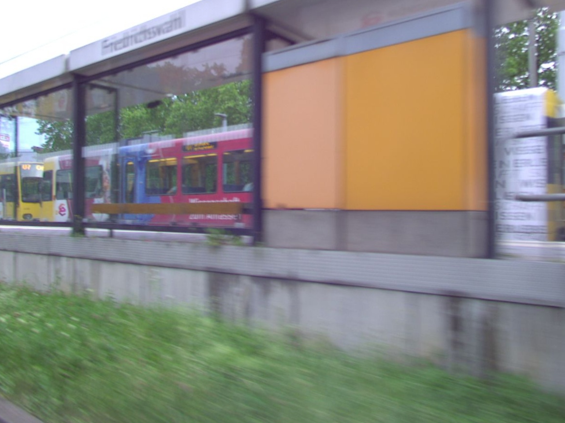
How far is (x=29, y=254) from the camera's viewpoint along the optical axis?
308 inches

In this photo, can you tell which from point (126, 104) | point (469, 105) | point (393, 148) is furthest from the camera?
point (126, 104)

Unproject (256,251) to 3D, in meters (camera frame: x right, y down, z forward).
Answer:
(-0.26, 0.39, 4.79)

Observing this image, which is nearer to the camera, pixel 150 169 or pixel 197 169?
pixel 150 169

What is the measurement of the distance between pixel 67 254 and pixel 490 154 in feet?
19.6

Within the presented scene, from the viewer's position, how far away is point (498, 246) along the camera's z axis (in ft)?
12.2

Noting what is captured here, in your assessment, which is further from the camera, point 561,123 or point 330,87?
point 330,87

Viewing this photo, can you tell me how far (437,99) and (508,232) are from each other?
3.98ft

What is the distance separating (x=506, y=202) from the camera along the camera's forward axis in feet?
11.3

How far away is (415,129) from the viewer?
3838 millimetres

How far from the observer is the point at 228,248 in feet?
16.6

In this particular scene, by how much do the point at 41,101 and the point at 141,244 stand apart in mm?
4814

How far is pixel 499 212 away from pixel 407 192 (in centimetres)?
71

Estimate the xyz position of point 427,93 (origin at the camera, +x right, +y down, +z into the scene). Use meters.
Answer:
(1.15, -0.91, 3.80)

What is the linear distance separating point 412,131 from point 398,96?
309mm

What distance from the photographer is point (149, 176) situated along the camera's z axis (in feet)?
50.1

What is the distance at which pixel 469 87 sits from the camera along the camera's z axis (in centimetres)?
359

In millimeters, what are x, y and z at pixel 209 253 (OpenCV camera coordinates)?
(-785, 434, 5201)

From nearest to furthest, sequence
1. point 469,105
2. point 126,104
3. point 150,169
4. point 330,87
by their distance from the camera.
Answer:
point 469,105, point 330,87, point 126,104, point 150,169

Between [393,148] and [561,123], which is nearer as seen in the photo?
[561,123]

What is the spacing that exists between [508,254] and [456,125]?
3.28ft

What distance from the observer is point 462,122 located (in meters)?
3.61

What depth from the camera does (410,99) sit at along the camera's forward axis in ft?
12.7
